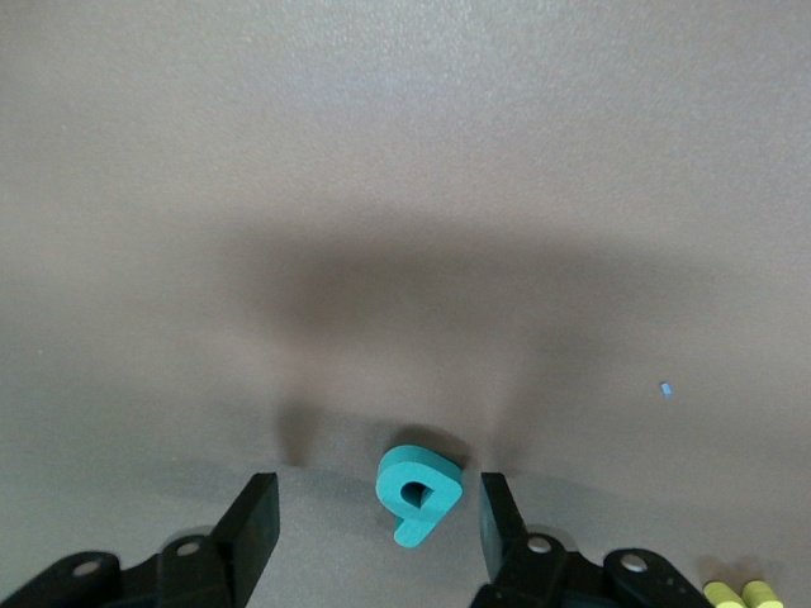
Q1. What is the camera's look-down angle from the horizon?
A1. approx. 71°

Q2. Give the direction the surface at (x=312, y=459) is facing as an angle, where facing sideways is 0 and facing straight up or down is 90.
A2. approx. 90°

